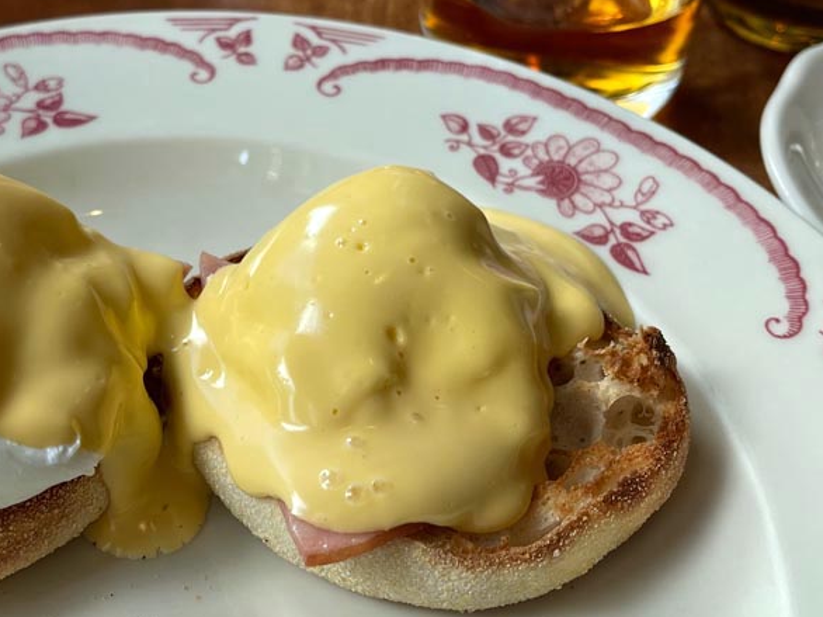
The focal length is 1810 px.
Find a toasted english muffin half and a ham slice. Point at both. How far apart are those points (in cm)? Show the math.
Toasted english muffin half: at (562, 512), depth ≈ 32.0 cm
Ham slice: at (334, 541), depth ≈ 31.0 cm
Gap in the image plane ≈ 4.1 cm
Depth gap = 32.0 − 31.0 = 1.0 cm
Total distance = √(gap in the image plane² + depth gap²) = √(4.1² + 1.0²) = 4.2 cm
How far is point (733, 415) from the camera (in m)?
0.341
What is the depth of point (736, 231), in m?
0.370
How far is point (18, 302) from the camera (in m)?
0.318
